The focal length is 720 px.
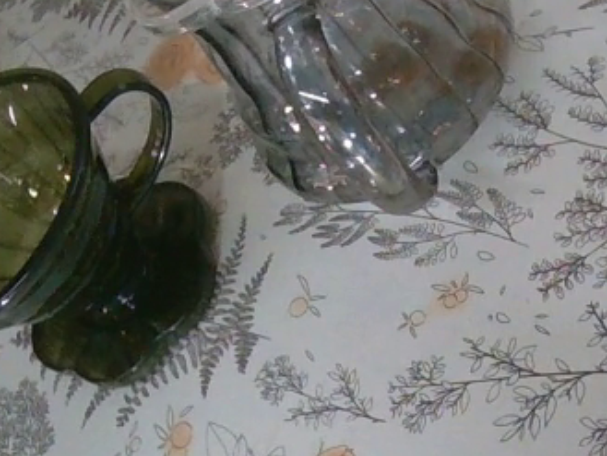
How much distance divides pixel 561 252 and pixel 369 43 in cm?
8.6

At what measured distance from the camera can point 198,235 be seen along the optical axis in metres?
0.314

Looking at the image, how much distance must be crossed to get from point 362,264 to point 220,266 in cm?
7.2

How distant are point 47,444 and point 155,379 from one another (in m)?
0.064

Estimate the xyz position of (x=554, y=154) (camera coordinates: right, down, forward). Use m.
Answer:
(0.084, -0.025, 0.235)

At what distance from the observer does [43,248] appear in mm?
247

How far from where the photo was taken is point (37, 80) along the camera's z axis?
28.3 centimetres

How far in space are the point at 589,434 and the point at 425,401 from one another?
0.054 meters

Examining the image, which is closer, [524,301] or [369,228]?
[524,301]

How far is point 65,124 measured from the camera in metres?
0.281

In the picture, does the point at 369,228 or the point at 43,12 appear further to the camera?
the point at 43,12

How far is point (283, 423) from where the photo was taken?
0.827 ft

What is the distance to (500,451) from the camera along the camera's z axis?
7.85 inches

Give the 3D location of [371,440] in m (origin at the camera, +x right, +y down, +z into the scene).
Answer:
(0.022, 0.068, 0.228)

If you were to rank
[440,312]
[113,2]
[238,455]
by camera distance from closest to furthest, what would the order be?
[440,312], [238,455], [113,2]

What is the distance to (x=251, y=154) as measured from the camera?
33.0 cm

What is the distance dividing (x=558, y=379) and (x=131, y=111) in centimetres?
28.2

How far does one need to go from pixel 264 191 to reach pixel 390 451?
0.133 metres

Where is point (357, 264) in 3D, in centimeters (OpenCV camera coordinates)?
(2.0, 1.4, 26.5)

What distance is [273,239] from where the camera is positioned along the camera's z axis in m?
0.298

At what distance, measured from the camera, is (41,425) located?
0.332 m

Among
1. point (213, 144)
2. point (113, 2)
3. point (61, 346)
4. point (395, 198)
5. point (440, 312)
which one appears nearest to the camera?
point (395, 198)

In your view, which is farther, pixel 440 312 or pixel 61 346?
pixel 61 346
